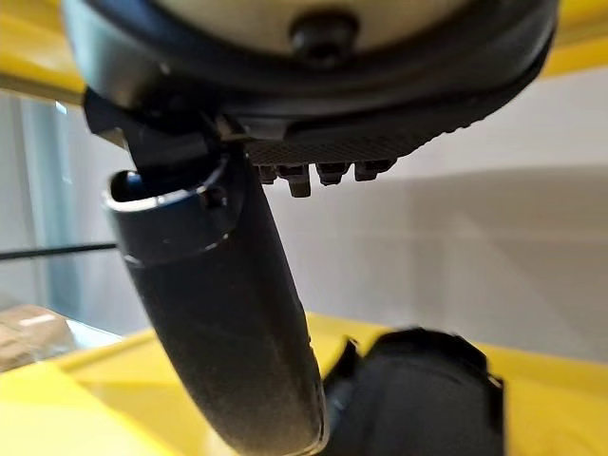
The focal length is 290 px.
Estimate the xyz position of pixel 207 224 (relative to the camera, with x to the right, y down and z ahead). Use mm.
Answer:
(-17, -2, 50)

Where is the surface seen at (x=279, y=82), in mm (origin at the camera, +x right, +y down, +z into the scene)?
(-4, -26, 47)

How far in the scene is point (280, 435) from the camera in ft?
0.260

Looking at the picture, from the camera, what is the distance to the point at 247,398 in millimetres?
69

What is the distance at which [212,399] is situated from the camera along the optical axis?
0.068 meters

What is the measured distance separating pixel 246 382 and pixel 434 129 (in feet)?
0.230

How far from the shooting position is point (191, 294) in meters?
0.054

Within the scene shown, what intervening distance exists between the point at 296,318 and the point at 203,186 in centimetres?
3.7

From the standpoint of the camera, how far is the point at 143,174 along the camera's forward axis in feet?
0.173

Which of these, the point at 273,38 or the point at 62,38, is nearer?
the point at 273,38

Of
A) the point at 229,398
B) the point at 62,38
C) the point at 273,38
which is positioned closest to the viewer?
the point at 273,38

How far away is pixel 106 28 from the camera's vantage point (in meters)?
0.042

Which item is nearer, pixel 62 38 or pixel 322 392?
pixel 322 392

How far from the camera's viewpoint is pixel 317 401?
0.266 feet

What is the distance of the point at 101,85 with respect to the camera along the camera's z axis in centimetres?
5.0

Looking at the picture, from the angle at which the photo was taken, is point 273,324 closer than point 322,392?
Yes

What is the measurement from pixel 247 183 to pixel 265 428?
0.065m

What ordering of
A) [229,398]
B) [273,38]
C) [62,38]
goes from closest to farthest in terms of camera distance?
1. [273,38]
2. [229,398]
3. [62,38]

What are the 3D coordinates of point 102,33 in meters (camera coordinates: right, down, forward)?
(-0.030, -0.030, 0.042)

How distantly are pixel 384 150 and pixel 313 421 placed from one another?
7.6cm

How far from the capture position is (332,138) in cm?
6.3

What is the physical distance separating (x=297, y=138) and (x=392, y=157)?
0.027 m

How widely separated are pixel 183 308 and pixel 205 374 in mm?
19
